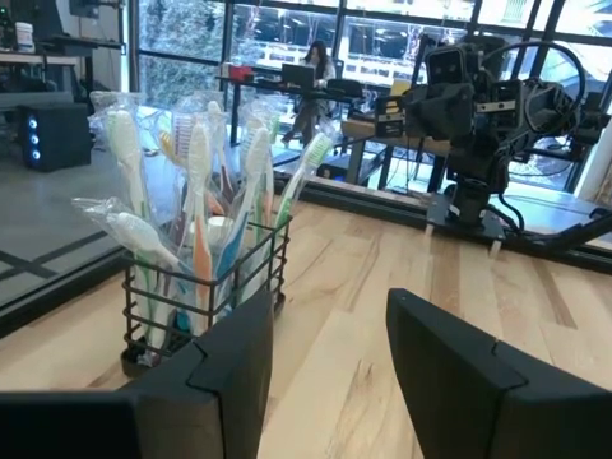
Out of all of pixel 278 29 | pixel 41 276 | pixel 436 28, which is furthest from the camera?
pixel 278 29

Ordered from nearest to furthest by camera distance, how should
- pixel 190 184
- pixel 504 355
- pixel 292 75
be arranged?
1. pixel 504 355
2. pixel 190 184
3. pixel 292 75

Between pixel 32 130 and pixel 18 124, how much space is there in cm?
20.8

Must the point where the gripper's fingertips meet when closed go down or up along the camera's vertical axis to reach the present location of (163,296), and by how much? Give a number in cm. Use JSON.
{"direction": "down", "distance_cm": 2.7}

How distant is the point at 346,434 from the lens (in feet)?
0.949

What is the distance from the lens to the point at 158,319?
297 millimetres

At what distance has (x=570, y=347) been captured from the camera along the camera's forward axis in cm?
43.4

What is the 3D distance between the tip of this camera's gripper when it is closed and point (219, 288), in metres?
0.183

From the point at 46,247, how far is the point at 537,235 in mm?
2267

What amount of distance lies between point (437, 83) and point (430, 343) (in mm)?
526

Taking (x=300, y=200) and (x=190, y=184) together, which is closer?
(x=190, y=184)

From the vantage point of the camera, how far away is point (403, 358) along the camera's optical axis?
95 mm

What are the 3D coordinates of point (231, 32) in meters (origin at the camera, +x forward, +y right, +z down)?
(4.774, -0.868, -2.287)

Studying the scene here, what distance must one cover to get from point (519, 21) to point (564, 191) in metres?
1.767

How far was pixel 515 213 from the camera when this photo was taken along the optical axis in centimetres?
69.6

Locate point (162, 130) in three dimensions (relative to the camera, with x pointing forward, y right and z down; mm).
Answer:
(258, -91, -62)

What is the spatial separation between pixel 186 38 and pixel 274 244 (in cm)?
532.2

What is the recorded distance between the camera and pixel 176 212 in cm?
26.5

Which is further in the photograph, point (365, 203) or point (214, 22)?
point (214, 22)

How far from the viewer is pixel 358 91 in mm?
3833

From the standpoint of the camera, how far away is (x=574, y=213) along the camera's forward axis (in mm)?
3636

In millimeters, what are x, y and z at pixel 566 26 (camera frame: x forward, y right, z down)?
(3944, 2473, -1929)

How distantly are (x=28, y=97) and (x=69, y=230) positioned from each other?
154.5cm

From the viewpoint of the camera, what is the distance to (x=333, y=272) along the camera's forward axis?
51.6cm

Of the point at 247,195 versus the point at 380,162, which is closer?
the point at 247,195

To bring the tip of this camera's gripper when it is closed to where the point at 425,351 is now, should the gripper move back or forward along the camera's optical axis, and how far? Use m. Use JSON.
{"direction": "back", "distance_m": 0.026}

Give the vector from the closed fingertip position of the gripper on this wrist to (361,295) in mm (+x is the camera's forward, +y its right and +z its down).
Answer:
(365, 56, 55)
